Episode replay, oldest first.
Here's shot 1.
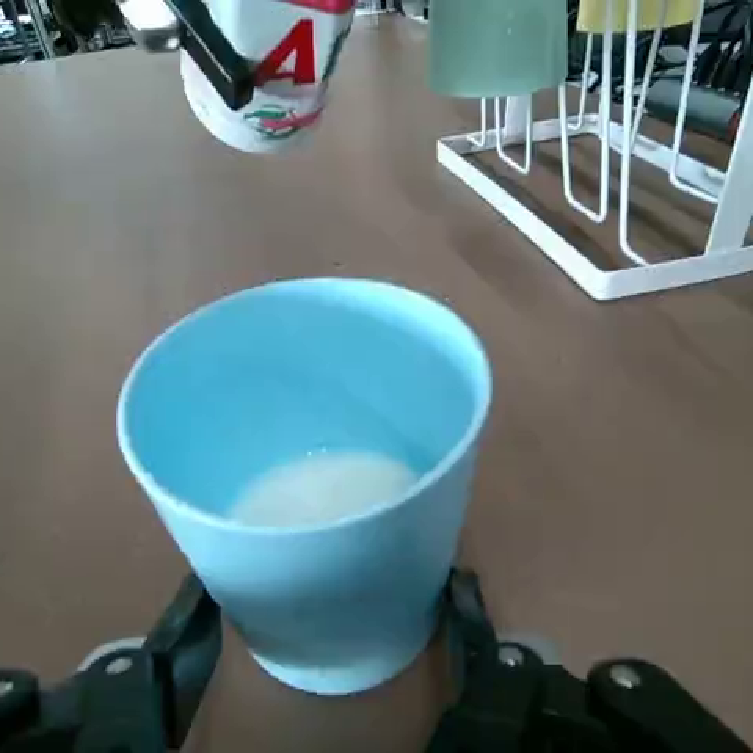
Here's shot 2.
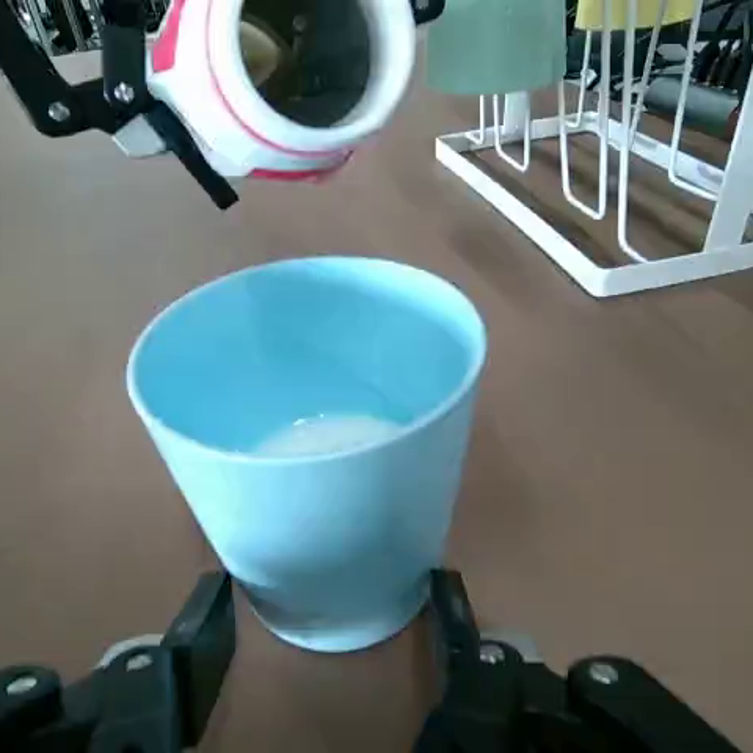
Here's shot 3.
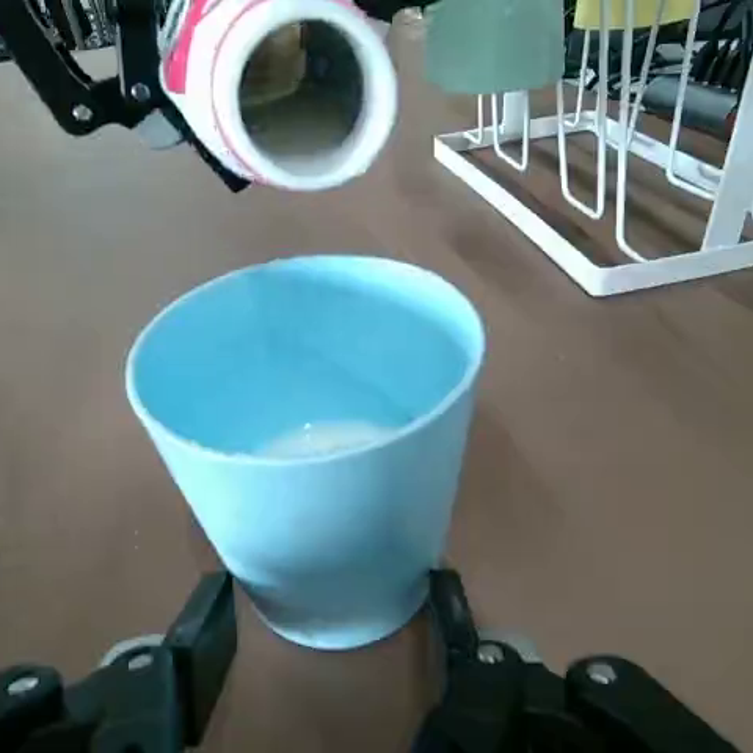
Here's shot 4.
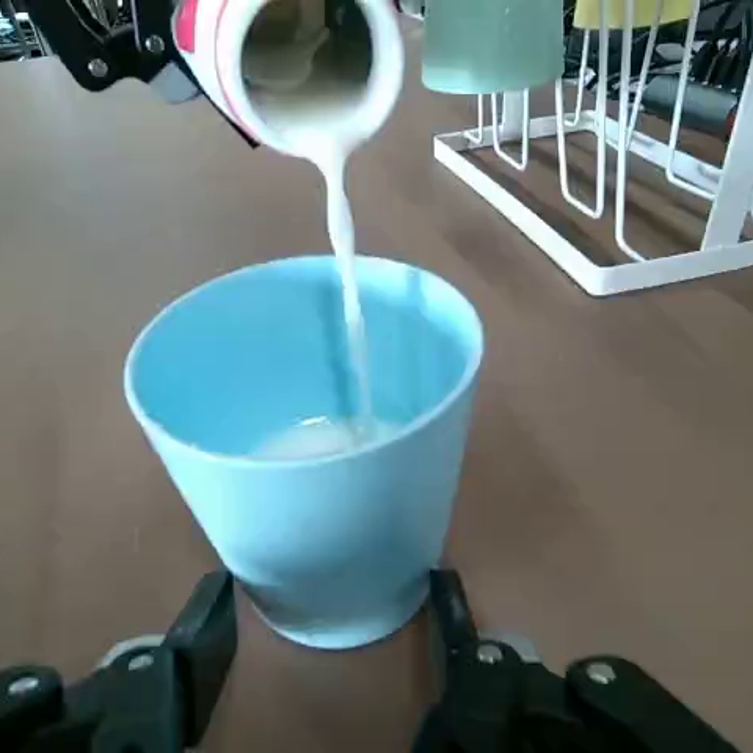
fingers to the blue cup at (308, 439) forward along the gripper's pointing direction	22 mm
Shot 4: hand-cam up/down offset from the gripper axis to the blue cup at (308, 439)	35 mm up
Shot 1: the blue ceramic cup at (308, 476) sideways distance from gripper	8 mm left
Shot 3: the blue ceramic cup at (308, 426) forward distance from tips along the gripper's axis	22 mm
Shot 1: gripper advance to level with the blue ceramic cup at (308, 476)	11 mm
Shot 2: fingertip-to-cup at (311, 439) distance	41 mm
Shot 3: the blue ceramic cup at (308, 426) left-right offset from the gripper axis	9 mm left
